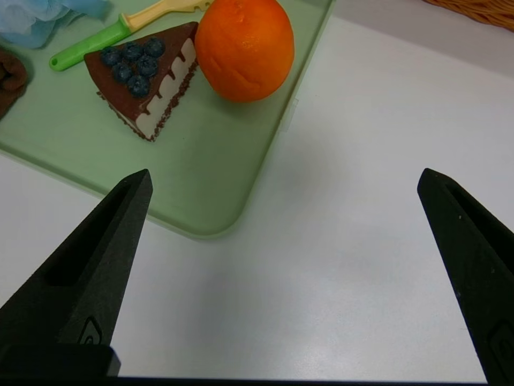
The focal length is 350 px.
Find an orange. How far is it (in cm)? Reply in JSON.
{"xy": [244, 34], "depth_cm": 22.7}
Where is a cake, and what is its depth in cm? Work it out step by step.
Location: (140, 70)
Opposite edges: (140, 38), (165, 121)
Apparent span = √((165 - 140)² + (121 - 38)²) = 87 px
Real span ≈ 6.5 cm
Depth = focal length × real span / apparent span = 350 × 6.5 / 87 = 26.1 cm
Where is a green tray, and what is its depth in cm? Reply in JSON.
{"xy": [59, 132], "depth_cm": 30.0}
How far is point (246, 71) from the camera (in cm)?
23.8
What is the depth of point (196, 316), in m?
0.275
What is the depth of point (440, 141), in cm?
28.7
